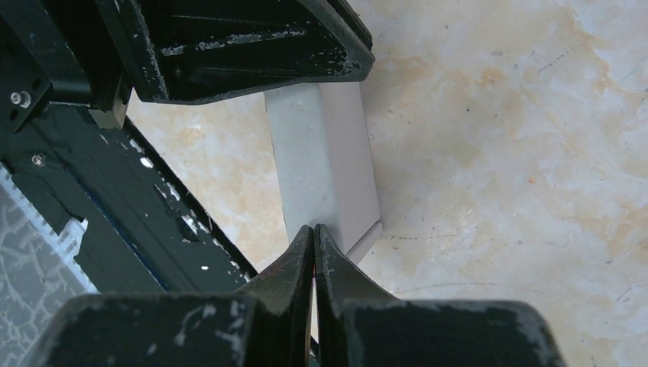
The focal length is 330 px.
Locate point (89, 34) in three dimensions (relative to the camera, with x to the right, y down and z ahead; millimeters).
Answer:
(-65, -42, 90)

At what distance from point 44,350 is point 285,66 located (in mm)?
105

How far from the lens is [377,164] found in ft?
0.729

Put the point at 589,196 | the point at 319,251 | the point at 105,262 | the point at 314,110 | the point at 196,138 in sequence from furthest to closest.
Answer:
1. the point at 105,262
2. the point at 196,138
3. the point at 589,196
4. the point at 314,110
5. the point at 319,251

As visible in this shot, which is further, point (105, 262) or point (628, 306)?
point (105, 262)

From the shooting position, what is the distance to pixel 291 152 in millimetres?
148

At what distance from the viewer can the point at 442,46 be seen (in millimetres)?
205

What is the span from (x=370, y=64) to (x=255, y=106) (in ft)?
0.427

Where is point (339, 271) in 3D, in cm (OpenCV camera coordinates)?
(0.4, 2.4, 9.2)

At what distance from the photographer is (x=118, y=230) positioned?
0.881ft

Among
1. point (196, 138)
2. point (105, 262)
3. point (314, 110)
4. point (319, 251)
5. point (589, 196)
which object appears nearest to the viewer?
point (319, 251)

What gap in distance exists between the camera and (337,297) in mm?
72

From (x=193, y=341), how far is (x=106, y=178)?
291 mm

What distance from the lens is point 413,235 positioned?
222 mm

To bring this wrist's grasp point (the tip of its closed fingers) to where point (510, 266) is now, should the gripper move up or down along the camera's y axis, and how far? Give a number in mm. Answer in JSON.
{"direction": "down", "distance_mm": 31}

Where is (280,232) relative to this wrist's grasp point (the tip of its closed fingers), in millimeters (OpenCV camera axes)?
(-28, 14, 95)

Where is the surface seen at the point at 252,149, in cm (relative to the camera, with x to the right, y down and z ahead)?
(-5.2, -2.6, 24.1)

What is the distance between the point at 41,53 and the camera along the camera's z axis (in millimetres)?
86

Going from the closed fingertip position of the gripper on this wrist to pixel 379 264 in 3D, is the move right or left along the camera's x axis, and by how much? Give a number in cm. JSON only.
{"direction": "right", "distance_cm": 4.2}

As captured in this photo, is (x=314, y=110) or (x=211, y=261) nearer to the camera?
(x=314, y=110)

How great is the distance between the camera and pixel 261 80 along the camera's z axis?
0.396 ft

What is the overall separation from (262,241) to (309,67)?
15.9cm

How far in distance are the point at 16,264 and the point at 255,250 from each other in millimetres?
232

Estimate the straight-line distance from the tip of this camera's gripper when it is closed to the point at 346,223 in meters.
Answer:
0.015

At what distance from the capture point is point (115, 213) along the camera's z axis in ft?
0.887

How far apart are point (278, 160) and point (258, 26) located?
0.062 meters

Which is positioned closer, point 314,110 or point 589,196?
point 314,110
